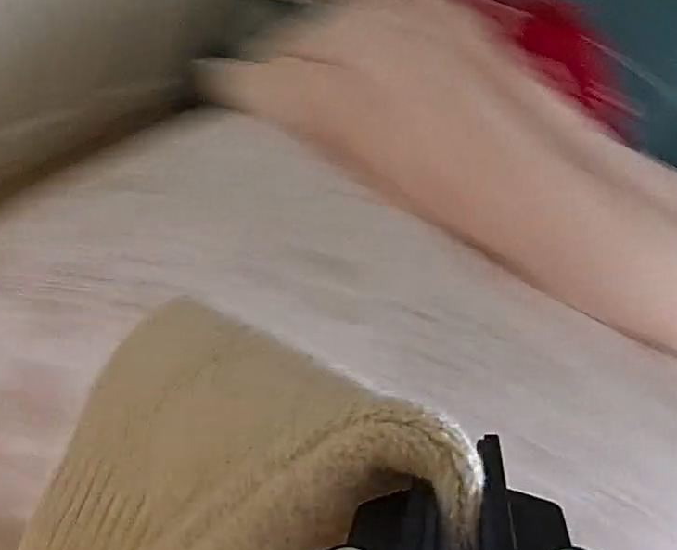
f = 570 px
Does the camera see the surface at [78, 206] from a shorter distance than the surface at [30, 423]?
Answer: No.
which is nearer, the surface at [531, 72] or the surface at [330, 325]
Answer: The surface at [330, 325].
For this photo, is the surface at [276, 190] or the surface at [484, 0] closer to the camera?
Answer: The surface at [276, 190].
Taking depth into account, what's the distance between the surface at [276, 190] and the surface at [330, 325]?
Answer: 0.208m.
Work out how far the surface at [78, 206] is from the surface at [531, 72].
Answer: 0.886m.
